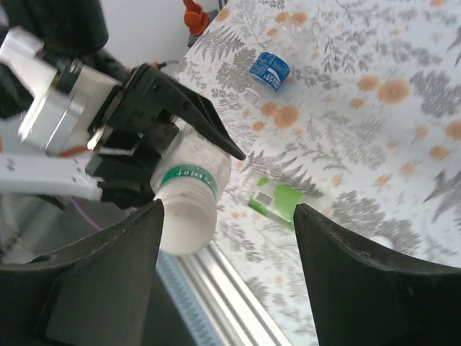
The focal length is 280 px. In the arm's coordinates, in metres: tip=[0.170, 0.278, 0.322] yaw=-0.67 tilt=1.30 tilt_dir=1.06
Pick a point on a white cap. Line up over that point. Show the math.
White cap: at (189, 201)
Spot straight below the gripper: (345, 258)
Error right in the picture ≈ -0.021 m
Error up in the picture ≈ 0.006 m
Picture right, in the arm's axes = (cos(yaw), sin(yaw)) = (cos(-0.67), sin(-0.67)) = (0.784, -0.621)
Picture up, in the arm's axes = (-sin(yaw), cos(yaw)) = (0.621, 0.784)
Move = error right × picture right + error up × picture up = -0.021 × (0.784, -0.621) + 0.006 × (0.621, 0.784) = (-0.013, 0.018) m
Target = tip + move = (0.170, 0.278) + (-0.013, 0.018) = (0.157, 0.296) m
Distance to move = √((-0.013)² + 0.018²) = 0.022 m
Lined up before moving (within 0.02 m)? 0.022 ≥ 0.02, so no
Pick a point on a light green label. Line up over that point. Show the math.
Light green label: at (183, 171)
Spot straight below the gripper: (345, 258)
Error right in the picture ≈ -0.044 m
Error up in the picture ≈ 0.036 m
Picture right, in the arm's axes = (cos(yaw), sin(yaw)) = (cos(-0.67), sin(-0.67)) = (0.784, -0.621)
Picture up, in the arm's axes = (-sin(yaw), cos(yaw)) = (0.621, 0.784)
Move = error right × picture right + error up × picture up = -0.044 × (0.784, -0.621) + 0.036 × (0.621, 0.784) = (-0.012, 0.056) m
Target = tip + move = (0.170, 0.278) + (-0.012, 0.056) = (0.158, 0.334) m
Distance to move = √((-0.012)² + 0.056²) = 0.057 m
Lined up before moving (within 0.02 m)? 0.057 ≥ 0.02, so no
